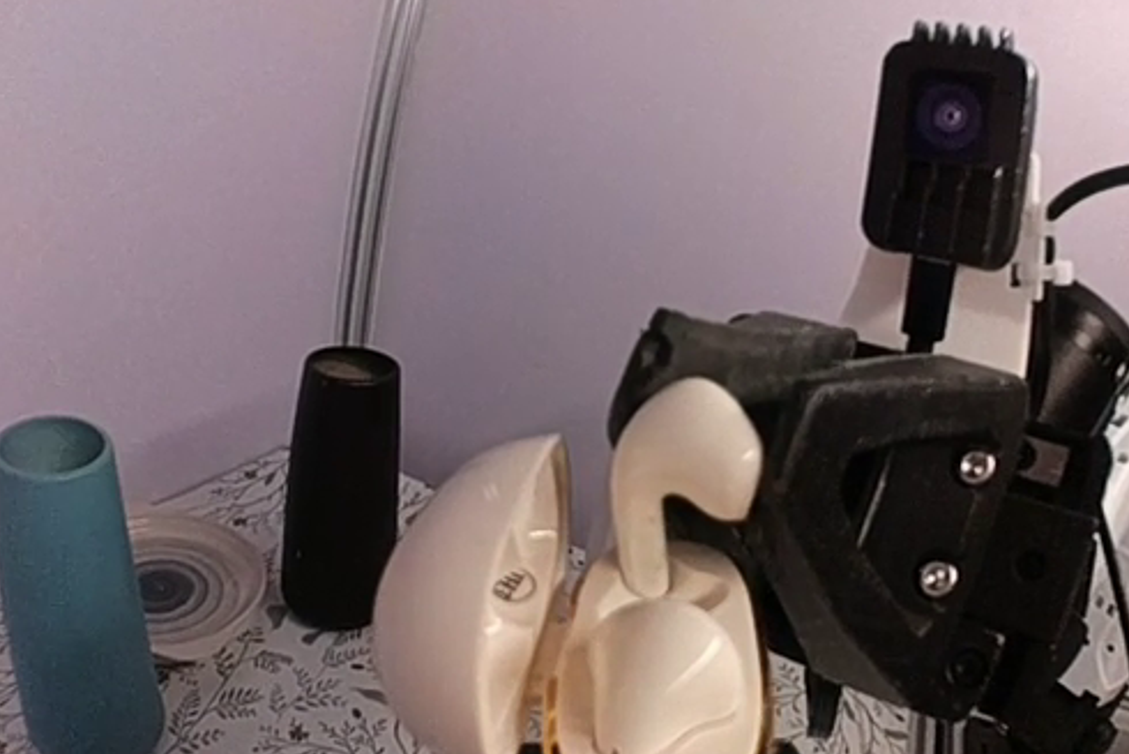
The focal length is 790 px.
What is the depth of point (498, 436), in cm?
84.7
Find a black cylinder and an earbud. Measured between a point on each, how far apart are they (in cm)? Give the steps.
Black cylinder: pixel (344, 443), depth ≈ 52.0 cm
Earbud: pixel (692, 446), depth ≈ 8.9 cm
Offset in the image plane ≈ 22.2 cm
Depth offset = 52.0 - 8.9 = 43.1 cm
Total distance = √(offset in the image plane² + depth offset²) = √(22.2² + 43.1²) = 48.5 cm
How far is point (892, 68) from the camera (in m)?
0.16
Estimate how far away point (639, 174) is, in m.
0.73
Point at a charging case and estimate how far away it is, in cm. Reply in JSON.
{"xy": [650, 688], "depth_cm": 6.5}
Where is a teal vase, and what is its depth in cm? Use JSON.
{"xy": [63, 549], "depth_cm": 31.4}
